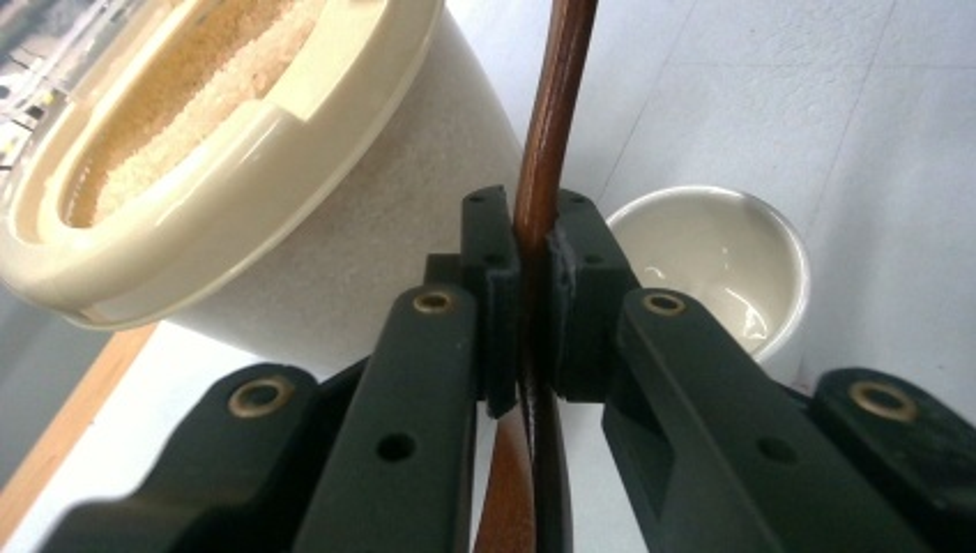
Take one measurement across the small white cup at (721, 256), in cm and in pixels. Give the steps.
Real size ≈ 5.7 cm
Opposite edges: (641, 198), (802, 314)
Size in pixels = √((802 − 641)² + (314 − 198)²) = 198 px
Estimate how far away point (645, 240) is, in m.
0.17
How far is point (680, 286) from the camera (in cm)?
17.7
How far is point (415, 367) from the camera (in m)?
0.07
